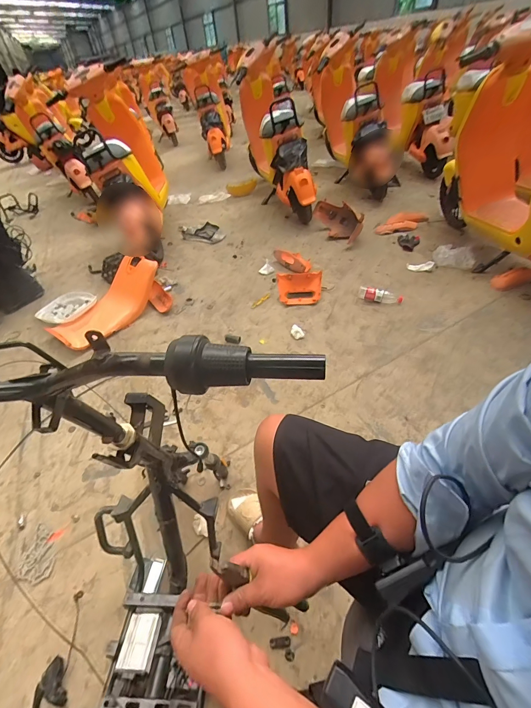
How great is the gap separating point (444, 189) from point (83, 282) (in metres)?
2.460

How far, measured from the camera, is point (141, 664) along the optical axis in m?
0.699

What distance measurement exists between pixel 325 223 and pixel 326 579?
239.1 cm

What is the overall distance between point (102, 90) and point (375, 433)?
2.632 meters

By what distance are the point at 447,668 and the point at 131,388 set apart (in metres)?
1.405

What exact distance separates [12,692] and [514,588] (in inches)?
43.07

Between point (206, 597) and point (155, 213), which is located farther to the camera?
point (155, 213)

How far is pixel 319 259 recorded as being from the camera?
2.159m

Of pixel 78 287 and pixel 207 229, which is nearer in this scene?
pixel 78 287

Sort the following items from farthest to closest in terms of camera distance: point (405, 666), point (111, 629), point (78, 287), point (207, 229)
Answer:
point (207, 229) > point (78, 287) > point (111, 629) > point (405, 666)

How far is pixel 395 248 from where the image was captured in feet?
7.075

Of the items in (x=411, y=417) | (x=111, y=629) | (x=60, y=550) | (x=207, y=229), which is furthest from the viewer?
(x=207, y=229)

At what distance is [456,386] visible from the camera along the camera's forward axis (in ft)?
4.247

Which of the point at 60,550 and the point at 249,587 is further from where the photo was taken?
the point at 60,550

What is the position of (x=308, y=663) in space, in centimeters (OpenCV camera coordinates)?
(9.9, 71.4, 76.0)

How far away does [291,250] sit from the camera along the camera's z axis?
2.263m

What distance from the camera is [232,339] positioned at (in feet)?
5.219

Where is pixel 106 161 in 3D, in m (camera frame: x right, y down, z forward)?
(-0.909, -1.097, 1.881)

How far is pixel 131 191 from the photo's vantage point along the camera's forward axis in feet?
6.969

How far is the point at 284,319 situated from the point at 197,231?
4.020ft

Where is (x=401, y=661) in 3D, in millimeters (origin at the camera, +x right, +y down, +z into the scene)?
(152, 343, 369)

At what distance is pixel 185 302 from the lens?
6.230ft

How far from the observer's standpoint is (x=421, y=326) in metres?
1.570
